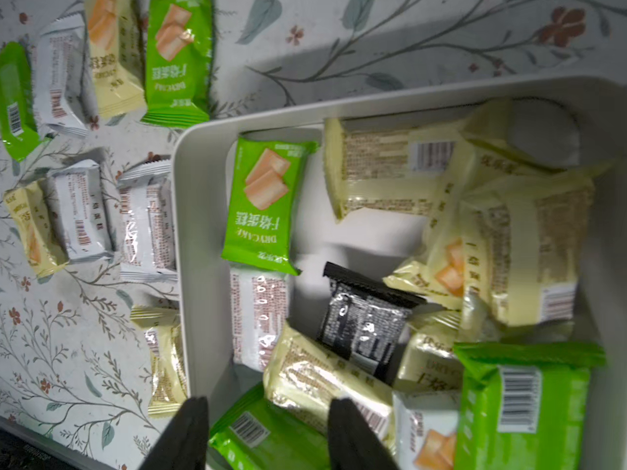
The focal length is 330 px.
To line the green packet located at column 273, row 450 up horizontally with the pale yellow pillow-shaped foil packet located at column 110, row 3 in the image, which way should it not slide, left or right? Right.
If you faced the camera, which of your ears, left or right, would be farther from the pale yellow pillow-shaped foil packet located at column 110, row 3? Left.
